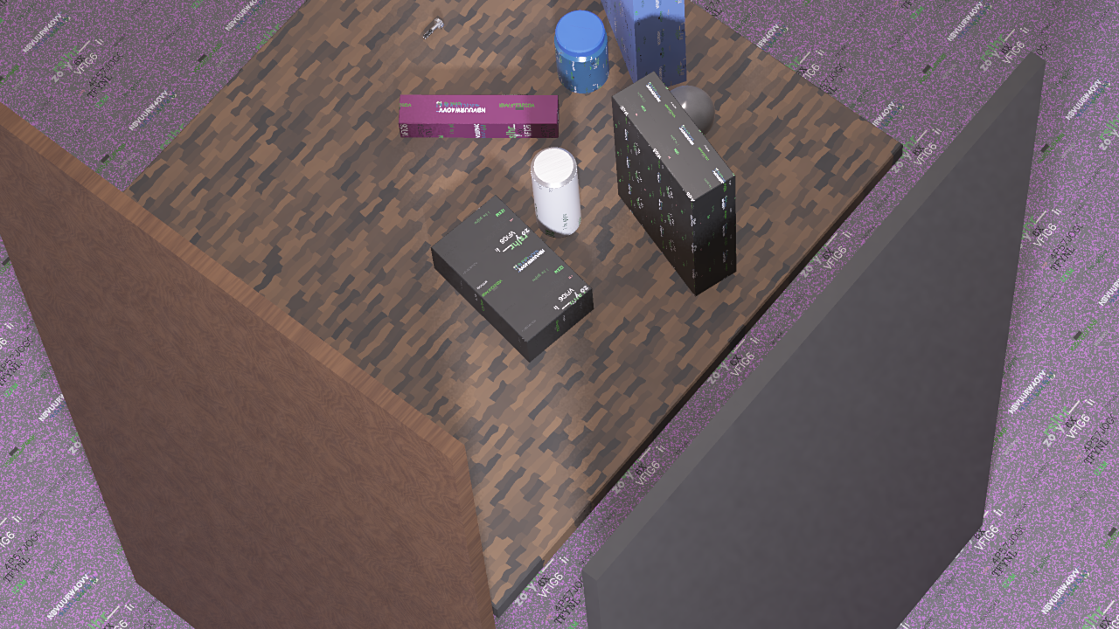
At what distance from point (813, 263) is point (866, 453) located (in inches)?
39.55

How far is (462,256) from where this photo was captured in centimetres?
443.6

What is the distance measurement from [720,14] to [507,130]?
3.982 feet

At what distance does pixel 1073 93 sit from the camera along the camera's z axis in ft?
18.421

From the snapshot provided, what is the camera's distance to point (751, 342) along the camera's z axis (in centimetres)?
546.4

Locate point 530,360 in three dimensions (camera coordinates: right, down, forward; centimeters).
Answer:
(-3.4, 5.3, 443.0)

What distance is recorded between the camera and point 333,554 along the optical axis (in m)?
4.464

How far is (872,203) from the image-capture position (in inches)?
218.56

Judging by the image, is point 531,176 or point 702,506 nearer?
point 702,506

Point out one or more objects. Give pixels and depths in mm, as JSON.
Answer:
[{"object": "box", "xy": [478, 116], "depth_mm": 4538}]

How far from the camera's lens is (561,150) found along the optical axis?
440.1 centimetres

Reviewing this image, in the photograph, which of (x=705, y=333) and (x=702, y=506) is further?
(x=705, y=333)

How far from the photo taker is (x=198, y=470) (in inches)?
181.07

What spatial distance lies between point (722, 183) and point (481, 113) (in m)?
0.405

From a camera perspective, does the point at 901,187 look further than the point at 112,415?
Yes

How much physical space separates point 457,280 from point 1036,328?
4.210 feet

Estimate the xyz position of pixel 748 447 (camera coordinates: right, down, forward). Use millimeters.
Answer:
(201, 142, 4094)

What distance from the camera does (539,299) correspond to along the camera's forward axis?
440.7 cm
